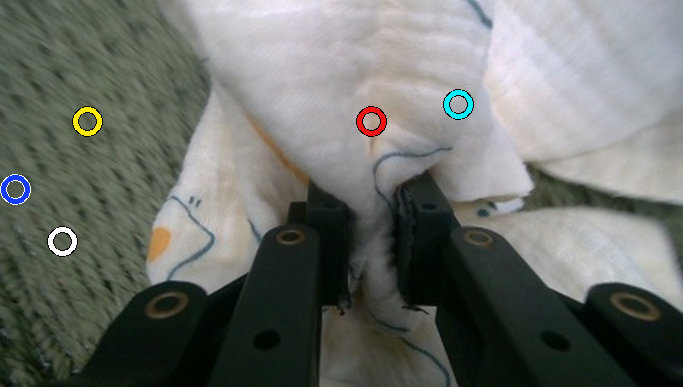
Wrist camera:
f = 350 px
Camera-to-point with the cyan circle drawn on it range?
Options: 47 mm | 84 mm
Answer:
84 mm
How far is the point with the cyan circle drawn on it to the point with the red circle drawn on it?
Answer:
21 mm
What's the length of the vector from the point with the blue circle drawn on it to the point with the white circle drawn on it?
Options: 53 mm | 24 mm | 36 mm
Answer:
24 mm
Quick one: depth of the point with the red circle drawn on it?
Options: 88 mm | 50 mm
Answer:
88 mm
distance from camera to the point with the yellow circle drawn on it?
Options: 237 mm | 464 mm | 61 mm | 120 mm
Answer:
120 mm
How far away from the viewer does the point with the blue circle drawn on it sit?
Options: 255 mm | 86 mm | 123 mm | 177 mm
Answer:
123 mm
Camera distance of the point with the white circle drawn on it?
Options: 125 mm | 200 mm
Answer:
125 mm
